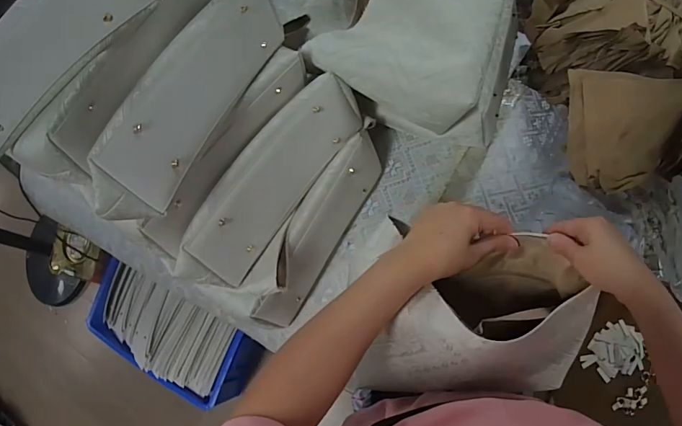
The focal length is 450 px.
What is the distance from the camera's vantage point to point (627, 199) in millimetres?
620

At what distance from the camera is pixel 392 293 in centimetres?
42.8

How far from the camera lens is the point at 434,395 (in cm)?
50.6

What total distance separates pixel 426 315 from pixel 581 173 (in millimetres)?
350

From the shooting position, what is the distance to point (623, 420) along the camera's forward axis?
536 mm

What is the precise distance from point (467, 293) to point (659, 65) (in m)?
0.447

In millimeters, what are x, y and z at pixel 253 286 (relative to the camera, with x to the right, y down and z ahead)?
(-110, 87, 541)

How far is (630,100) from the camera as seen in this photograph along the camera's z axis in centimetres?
49.6

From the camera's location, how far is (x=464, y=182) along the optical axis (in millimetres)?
683

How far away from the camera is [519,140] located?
691 mm

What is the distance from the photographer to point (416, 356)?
0.456 metres

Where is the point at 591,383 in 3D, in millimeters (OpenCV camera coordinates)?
(378, 255, 562)

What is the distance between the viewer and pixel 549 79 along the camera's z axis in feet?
2.240

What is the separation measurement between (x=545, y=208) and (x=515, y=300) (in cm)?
19.1

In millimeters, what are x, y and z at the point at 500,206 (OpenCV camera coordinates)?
(246, -14, 665)
